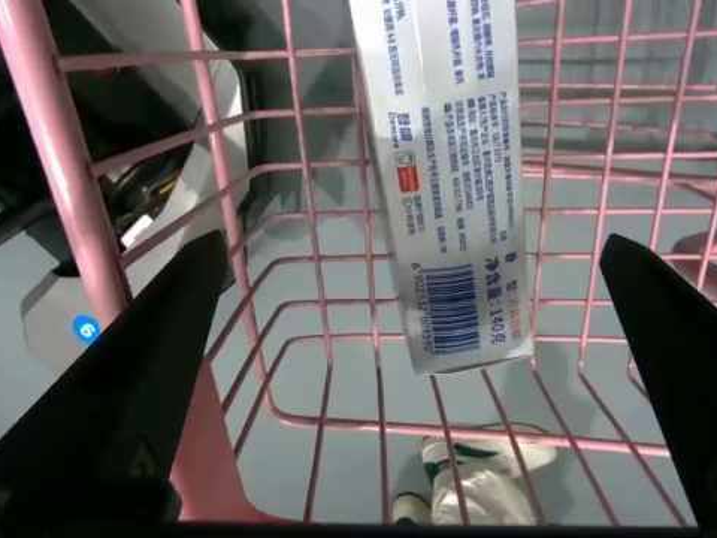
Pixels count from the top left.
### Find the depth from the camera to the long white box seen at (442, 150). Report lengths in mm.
137 millimeters

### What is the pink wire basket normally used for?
Holding or carrying items

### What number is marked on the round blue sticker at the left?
6

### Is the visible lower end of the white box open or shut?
Shut

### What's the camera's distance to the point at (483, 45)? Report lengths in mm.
126 millimeters

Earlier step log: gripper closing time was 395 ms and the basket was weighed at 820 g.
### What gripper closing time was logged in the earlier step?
395 ms

